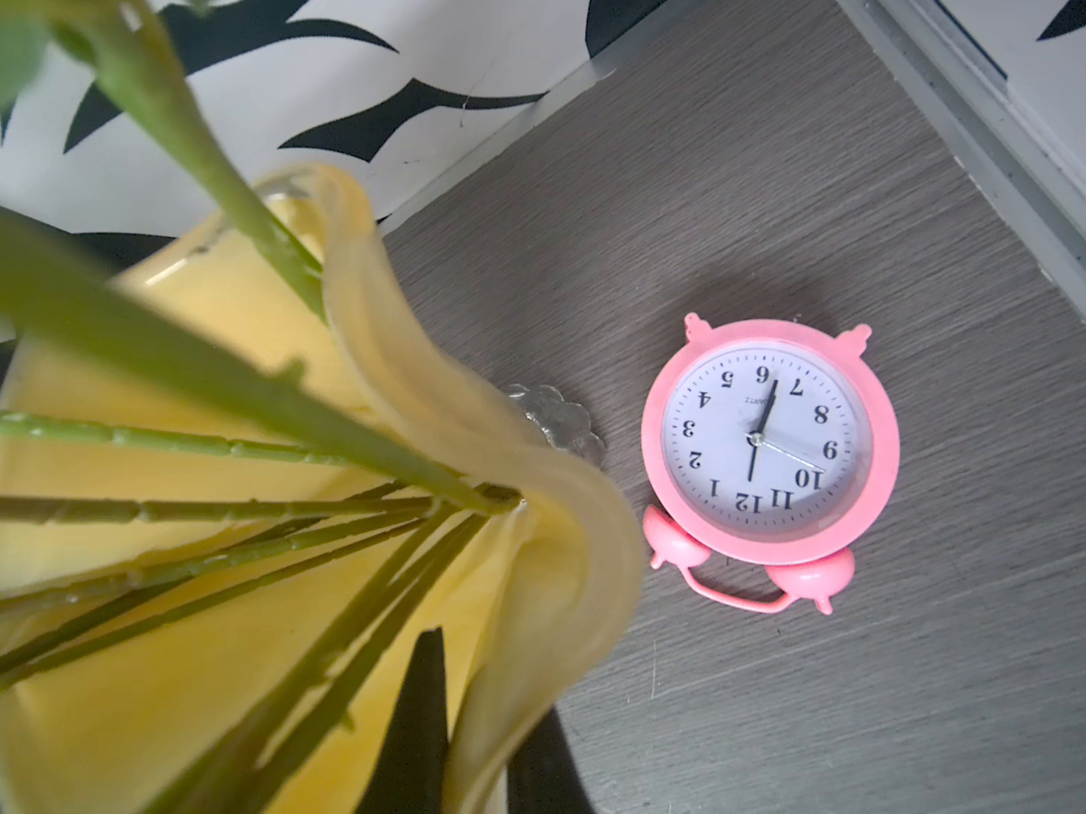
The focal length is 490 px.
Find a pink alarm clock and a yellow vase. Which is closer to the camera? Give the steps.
Pink alarm clock: at (772, 437), depth: about 23.2 cm
Yellow vase: at (511, 664), depth: about 7.1 cm
Comparison: 7.1 < 23.2
Answer: yellow vase
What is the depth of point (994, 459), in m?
0.222
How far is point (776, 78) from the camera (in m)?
0.282
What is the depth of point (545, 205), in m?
0.326
